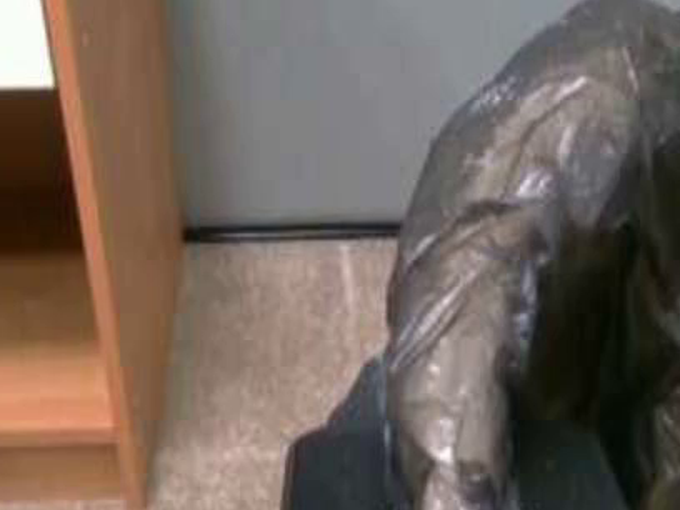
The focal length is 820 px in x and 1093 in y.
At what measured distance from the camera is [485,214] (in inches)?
6.18

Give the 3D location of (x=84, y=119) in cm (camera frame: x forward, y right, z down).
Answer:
(51.1, -15.4, -6.0)

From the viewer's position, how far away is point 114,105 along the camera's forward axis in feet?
1.94

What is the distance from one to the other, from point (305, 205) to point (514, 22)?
267 mm

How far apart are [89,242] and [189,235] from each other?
393 millimetres

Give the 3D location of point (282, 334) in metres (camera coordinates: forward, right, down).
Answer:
(0.828, -0.058, 0.061)

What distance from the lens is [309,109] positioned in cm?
88.2

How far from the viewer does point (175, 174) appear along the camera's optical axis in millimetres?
859

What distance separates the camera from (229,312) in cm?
85.1

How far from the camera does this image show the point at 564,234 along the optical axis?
16.1 cm

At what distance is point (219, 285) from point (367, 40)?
24.3 cm

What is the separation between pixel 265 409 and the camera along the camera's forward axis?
0.75 meters

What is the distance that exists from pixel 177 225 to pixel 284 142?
5.17 inches

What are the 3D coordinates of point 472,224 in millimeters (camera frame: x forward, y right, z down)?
(155, 25, -4)

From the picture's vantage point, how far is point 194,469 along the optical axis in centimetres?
69.7

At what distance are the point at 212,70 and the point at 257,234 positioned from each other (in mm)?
155

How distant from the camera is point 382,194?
3.066 feet
